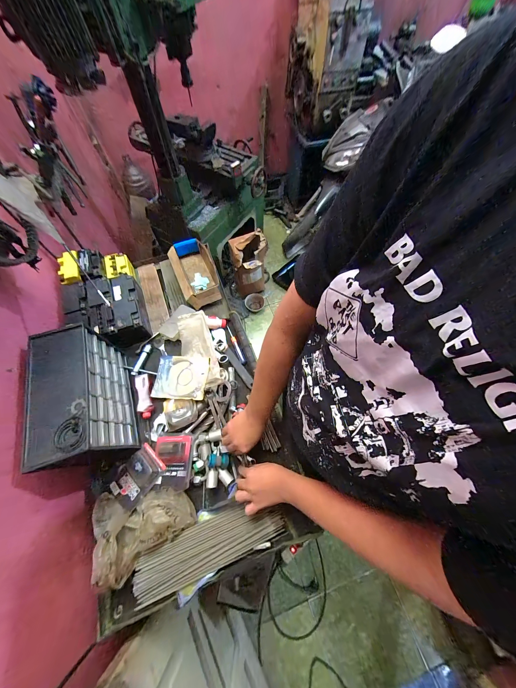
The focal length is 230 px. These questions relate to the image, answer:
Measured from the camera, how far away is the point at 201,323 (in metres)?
0.695

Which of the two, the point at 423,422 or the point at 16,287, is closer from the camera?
the point at 423,422

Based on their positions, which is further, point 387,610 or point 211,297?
point 387,610

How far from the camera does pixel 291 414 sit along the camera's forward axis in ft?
1.396

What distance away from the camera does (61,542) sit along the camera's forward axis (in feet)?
1.566

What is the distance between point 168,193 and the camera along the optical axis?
1.257m

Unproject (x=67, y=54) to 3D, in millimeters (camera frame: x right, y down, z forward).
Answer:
(-539, -819, 644)

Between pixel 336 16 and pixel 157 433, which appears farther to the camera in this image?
pixel 336 16

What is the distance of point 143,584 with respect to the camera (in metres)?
0.489

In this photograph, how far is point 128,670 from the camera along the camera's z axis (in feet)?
1.446

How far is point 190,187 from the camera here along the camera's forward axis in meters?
1.227

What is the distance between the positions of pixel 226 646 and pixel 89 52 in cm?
194.5

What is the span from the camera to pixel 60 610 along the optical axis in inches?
16.81

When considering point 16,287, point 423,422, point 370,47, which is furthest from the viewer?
point 370,47

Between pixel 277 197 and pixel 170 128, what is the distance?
1004 millimetres

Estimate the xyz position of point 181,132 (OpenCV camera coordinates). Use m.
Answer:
(-0.388, -1.071, 1.150)

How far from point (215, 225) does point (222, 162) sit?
306mm

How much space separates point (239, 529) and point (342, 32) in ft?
6.542

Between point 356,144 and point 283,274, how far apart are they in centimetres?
81.9

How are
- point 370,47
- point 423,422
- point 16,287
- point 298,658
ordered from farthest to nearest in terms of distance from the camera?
1. point 370,47
2. point 298,658
3. point 16,287
4. point 423,422

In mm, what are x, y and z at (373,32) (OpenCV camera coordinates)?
(569, -1537, 1123)

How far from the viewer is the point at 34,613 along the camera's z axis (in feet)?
1.283

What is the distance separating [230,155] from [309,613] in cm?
224.1
